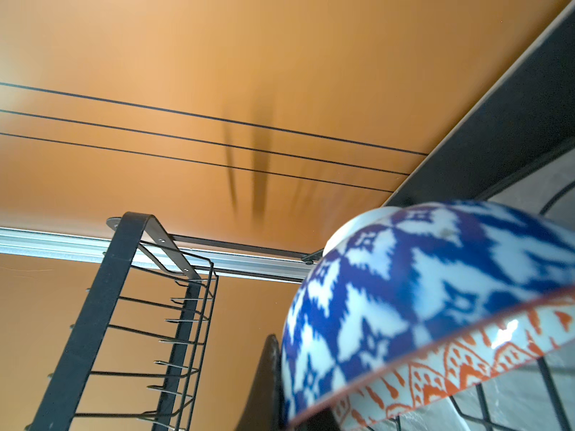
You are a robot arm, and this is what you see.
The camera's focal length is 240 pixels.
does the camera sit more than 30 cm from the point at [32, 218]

Yep.

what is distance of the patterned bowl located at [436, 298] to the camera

5 cm.

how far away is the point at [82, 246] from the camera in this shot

56 cm.

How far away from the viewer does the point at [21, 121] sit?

27 cm.

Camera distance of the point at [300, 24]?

17 cm.

